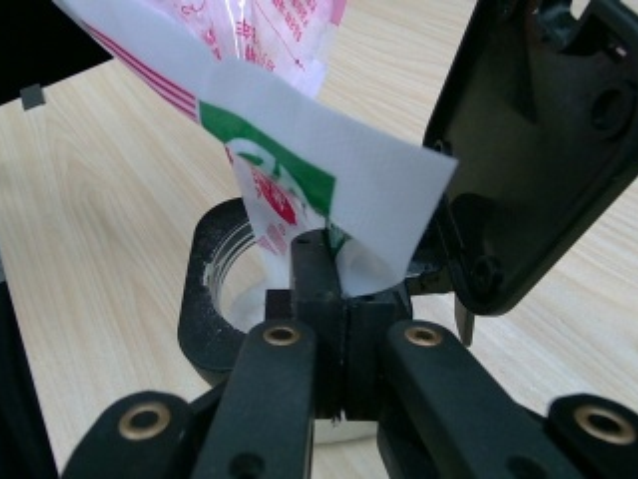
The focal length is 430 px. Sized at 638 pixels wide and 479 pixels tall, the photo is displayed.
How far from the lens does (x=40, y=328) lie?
23.6 centimetres

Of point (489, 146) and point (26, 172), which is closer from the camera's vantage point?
point (489, 146)

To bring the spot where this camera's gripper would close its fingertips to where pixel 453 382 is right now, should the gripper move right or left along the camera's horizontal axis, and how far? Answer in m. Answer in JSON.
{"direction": "right", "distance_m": 0.019}

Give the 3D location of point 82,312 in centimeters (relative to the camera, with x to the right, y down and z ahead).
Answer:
(-13.7, 4.2, 24.1)

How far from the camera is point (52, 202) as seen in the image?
0.307 m

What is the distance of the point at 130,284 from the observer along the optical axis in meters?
0.251

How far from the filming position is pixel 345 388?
83 millimetres

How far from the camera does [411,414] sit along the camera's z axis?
6.6cm

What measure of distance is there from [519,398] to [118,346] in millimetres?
197

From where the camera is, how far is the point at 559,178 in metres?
0.090

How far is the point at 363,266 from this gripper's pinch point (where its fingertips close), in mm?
24

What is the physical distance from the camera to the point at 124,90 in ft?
1.328

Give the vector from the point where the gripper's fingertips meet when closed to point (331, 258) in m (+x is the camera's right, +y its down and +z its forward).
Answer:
(0.002, -0.002, -0.015)

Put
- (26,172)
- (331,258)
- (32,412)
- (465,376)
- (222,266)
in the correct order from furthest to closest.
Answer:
(26,172), (32,412), (222,266), (331,258), (465,376)

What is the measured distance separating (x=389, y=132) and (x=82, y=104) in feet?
0.949

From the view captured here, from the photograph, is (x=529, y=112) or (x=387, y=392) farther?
(x=529, y=112)

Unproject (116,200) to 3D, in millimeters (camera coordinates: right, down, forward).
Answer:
(-146, -28, 302)

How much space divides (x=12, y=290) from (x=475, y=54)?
0.281 metres

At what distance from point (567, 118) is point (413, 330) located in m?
0.052

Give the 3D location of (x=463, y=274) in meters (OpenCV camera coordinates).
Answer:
(0.041, 0.010, 0.127)

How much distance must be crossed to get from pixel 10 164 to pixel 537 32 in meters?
0.393

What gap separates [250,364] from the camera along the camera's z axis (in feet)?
0.218

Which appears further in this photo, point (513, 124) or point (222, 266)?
point (222, 266)

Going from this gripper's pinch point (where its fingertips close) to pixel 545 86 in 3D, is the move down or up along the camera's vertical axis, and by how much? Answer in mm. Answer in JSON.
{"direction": "up", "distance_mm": 39}

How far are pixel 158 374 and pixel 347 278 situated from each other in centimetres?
16.1

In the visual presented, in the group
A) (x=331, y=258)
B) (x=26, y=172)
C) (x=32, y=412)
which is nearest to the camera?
(x=331, y=258)

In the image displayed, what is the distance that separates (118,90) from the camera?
1.332 ft
